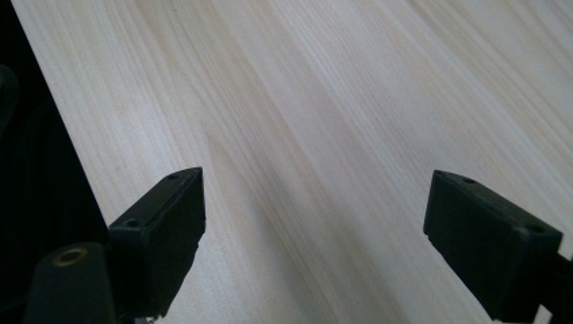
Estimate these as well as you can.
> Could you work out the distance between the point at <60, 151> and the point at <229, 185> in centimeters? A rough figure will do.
~19 centimeters
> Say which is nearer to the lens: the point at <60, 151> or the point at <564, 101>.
the point at <564, 101>
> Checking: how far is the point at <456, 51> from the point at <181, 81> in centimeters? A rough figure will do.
~15 centimeters
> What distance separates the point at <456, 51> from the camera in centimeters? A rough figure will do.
~16 centimeters
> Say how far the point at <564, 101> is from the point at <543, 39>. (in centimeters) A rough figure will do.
~4 centimeters
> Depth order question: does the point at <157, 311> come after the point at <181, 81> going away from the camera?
no
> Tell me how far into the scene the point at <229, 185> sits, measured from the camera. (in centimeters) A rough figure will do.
~15 centimeters
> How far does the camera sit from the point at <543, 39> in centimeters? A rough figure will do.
~16 centimeters
